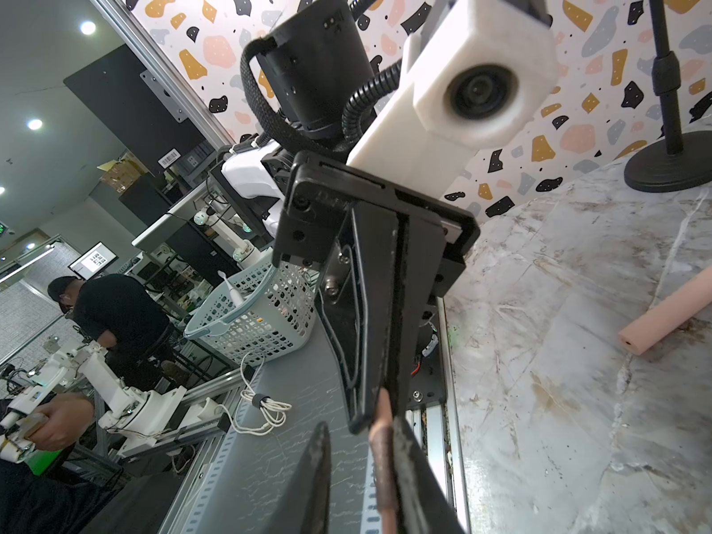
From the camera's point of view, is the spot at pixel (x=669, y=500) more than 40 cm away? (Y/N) N
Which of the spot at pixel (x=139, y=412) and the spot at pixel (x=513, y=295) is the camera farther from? the spot at pixel (x=139, y=412)
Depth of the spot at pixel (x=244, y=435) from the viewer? around 59.3 cm
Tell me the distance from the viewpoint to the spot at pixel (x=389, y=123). around 11.8 cm
